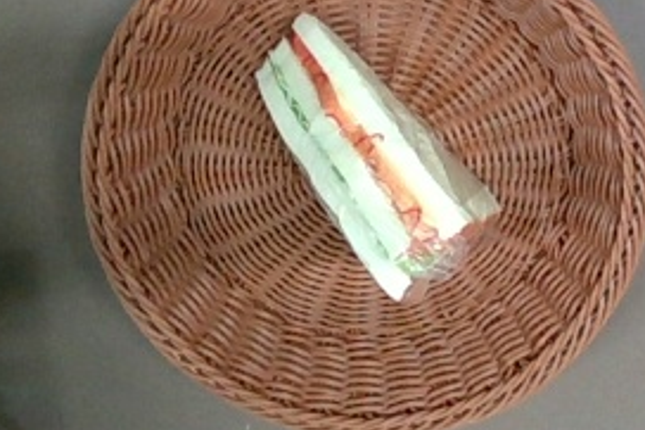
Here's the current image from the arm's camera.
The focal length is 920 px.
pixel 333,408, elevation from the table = 48 millimetres
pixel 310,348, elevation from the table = 21 millimetres
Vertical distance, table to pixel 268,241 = 16 millimetres
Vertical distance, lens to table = 503 millimetres
